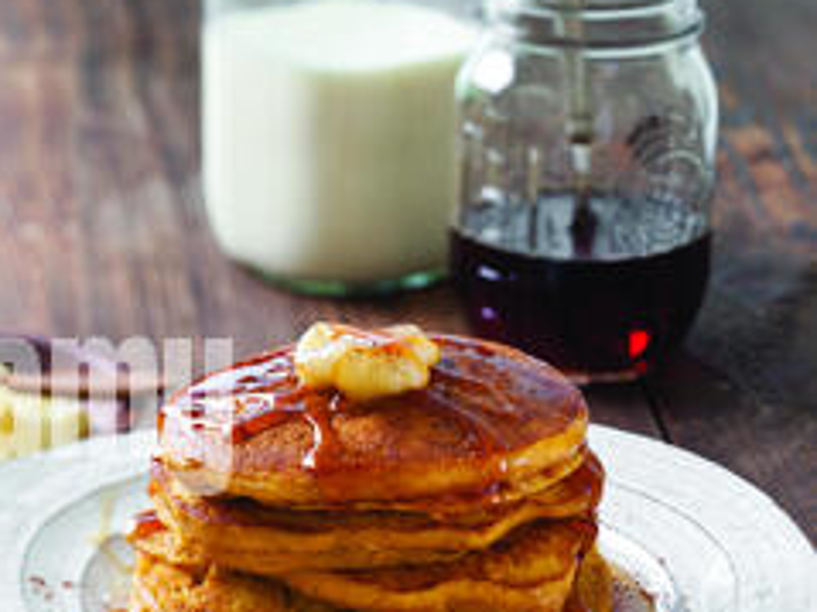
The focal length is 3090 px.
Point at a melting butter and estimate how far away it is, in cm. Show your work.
Location: (364, 360)
Opposite edges: (295, 357), (435, 360)
Apparent span = √((435 − 295)² + (360 − 357)²) = 140 px
True span ≈ 3.4 cm
Distance = focal length × true span ÷ apparent span = 3090 × 3.4 ÷ 140 = 75.0 cm
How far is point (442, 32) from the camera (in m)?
1.088
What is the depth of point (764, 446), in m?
0.936
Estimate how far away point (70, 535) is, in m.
0.839
